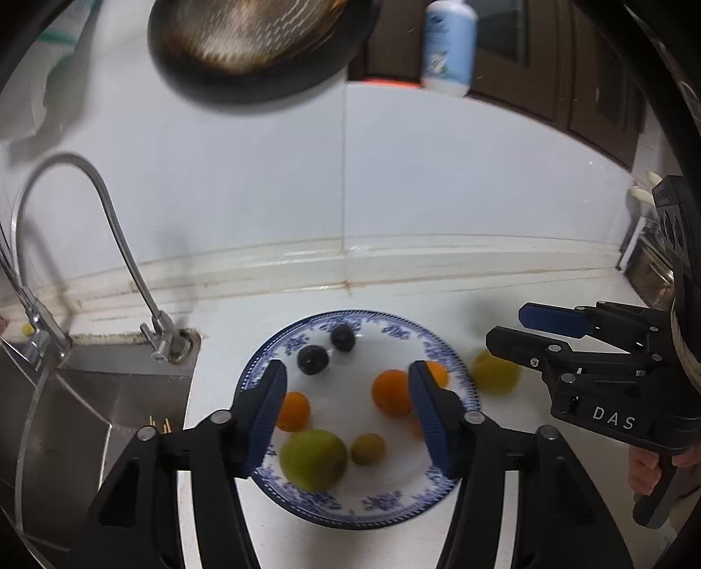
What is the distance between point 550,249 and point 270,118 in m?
0.47

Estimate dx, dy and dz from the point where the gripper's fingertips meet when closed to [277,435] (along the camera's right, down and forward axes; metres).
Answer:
(-0.057, 0.079, 0.065)

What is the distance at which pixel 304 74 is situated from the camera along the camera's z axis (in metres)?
0.17

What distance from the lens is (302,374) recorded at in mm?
244

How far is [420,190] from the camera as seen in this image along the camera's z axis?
0.29 meters

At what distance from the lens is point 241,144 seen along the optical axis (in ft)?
0.74

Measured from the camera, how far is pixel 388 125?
0.24m

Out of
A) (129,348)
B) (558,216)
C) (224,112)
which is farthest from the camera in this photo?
(558,216)

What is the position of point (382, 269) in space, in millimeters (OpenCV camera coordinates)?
(45, -36, 344)

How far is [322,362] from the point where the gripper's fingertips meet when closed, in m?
0.12

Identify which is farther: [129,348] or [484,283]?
[484,283]

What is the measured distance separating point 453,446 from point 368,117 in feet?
0.91

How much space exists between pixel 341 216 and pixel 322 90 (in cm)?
14.7

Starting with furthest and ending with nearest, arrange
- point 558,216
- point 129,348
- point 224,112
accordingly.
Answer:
point 558,216 → point 129,348 → point 224,112

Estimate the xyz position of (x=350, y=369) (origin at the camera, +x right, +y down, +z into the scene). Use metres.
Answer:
(0.003, 0.069, 0.251)

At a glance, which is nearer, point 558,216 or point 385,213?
point 385,213

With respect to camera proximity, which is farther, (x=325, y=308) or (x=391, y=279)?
(x=391, y=279)

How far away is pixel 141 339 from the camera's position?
281mm

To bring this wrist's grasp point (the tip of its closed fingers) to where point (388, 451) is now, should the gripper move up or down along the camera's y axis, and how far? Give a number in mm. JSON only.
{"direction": "down", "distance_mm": 89}

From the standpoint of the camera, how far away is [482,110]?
8.88 inches

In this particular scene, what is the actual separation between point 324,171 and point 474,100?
0.20 metres

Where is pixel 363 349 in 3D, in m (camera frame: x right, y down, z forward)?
(0.016, 0.052, 0.268)

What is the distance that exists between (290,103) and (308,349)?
0.24 meters

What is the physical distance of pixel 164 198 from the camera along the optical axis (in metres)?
0.24

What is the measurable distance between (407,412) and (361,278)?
18.7 centimetres

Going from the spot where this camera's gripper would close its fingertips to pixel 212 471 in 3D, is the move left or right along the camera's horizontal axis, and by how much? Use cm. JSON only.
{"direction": "left", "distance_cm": 3.5}

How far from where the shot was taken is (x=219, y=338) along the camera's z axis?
0.923 ft
